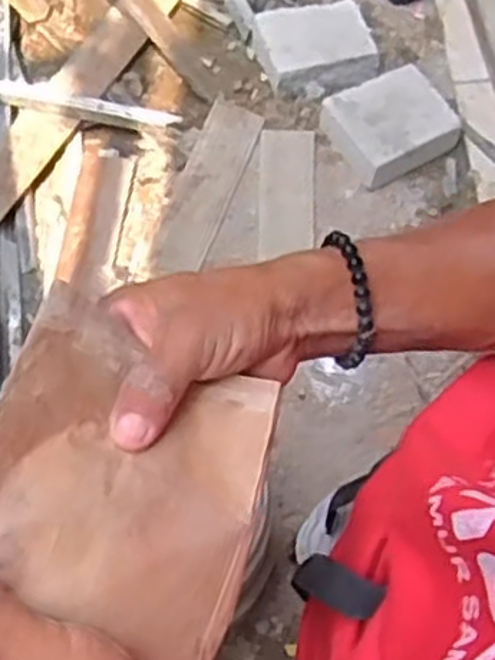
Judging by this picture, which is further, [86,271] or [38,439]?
[86,271]

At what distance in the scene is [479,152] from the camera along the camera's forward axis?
1.627 metres

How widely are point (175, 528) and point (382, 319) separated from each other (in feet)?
0.481

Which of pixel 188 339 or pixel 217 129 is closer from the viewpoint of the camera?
pixel 188 339

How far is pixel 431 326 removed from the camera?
452 millimetres

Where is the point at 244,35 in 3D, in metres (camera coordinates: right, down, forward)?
(-0.005, -0.542, 1.758)

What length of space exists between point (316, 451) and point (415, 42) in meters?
0.812

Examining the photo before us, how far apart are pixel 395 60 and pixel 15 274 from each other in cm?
80.2

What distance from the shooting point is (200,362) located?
15.71 inches

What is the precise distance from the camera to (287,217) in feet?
5.210

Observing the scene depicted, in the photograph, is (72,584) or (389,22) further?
(389,22)

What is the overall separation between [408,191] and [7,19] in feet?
2.560

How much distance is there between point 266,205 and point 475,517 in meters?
1.304

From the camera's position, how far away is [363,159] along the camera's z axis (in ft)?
5.170

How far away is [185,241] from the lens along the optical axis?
1.557 m

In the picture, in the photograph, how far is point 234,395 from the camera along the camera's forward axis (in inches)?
16.35

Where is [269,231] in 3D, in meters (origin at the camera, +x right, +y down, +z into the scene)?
(0.037, -0.165, 1.577)

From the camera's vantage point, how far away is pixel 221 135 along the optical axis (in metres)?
1.618

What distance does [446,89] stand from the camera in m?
1.674

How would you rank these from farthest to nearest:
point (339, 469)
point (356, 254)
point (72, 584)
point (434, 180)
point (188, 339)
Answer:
point (434, 180) → point (339, 469) → point (356, 254) → point (188, 339) → point (72, 584)

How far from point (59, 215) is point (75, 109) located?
0.186 metres

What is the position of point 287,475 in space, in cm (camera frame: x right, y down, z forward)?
(6.4, 23.2, 142.2)

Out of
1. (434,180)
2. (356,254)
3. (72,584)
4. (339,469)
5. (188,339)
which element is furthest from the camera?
(434,180)
